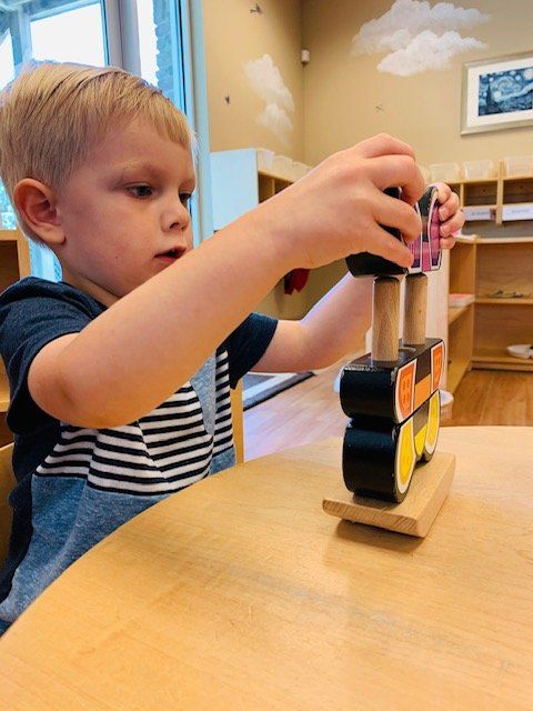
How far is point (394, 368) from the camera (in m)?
0.42
